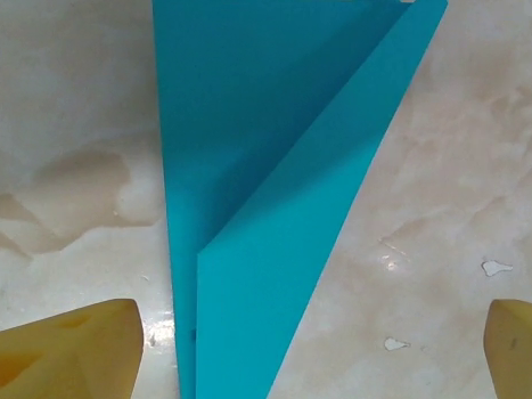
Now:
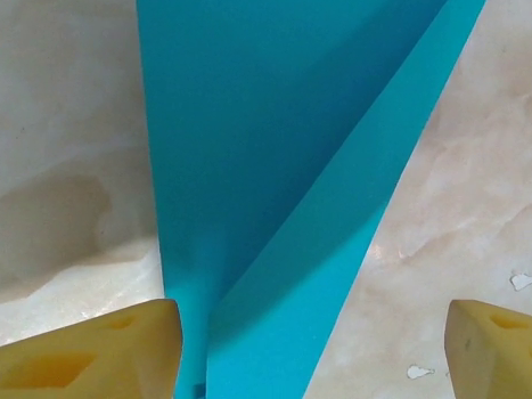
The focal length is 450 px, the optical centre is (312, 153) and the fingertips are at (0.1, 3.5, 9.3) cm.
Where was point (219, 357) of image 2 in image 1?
[207, 300]
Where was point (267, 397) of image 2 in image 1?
[252, 344]
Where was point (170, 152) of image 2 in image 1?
[177, 132]
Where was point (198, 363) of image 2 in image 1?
[191, 309]
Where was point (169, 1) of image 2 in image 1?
[180, 14]
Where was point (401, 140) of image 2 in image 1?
[367, 127]
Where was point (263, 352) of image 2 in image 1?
[249, 302]
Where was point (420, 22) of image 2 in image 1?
[384, 32]
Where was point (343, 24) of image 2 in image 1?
[319, 33]
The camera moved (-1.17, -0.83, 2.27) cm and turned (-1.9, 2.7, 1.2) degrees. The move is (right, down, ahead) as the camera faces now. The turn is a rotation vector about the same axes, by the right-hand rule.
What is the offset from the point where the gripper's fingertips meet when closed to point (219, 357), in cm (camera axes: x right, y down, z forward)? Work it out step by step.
Match in image 1: (207, 300)
Lens distortion: small
Without the rotation = (207, 300) rotated by (1.9, -2.7, -1.2) degrees = (189, 288)
Disparity in y = 288 - 357 = -69 px
Pixels from centre = 288 - 153 = 135 px
Depth = (focal length * move down - pixels from centre * move ahead) / disparity = (450 * (-0.83) - 135 * 2.27) / (-69) = (-373.5 - 306.45) / (-69) = -679.95 / (-69) = 9.9 cm
Right of the camera = (x - centre x) * depth / focal length = (219 - 312) * 9.9 / 450 = -2.0 cm
Down from the camera = (y - centre y) * depth / focal length = (357 - 153) * 9.9 / 450 = 4.5 cm
From the fingertips = (right, down, depth) - fingertips = (-2.0, 4.5, 9.9) - (0.1, 3.5, 9.3) = (-2.1, 1.0, 0.6) cm
Between the fingers? maybe
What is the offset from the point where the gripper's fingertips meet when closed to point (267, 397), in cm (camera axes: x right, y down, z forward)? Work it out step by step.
Match in image 1: (252, 344)
Lens distortion: small
Without the rotation = (252, 344) rotated by (1.9, -2.7, -1.2) degrees = (235, 329)
Disparity in y = 329 - 397 = -68 px
Pixels from centre = 329 - 153 = 176 px
Depth = (focal length * move down - pixels from centre * move ahead) / disparity = (450 * (-0.83) - 176 * 2.27) / (-68) = (-373.5 - 399.52) / (-68) = -773.02 / (-68) = 11.4 cm
Right of the camera = (x - centre x) * depth / focal length = (267 - 312) * 11.4 / 450 = -1.1 cm
Down from the camera = (y - centre y) * depth / focal length = (397 - 153) * 11.4 / 450 = 6.2 cm
From the fingertips = (right, down, depth) - fingertips = (-1.1, 6.2, 11.4) - (0.1, 3.5, 9.3) = (-1.2, 2.7, 2.1) cm
Between the fingers? no
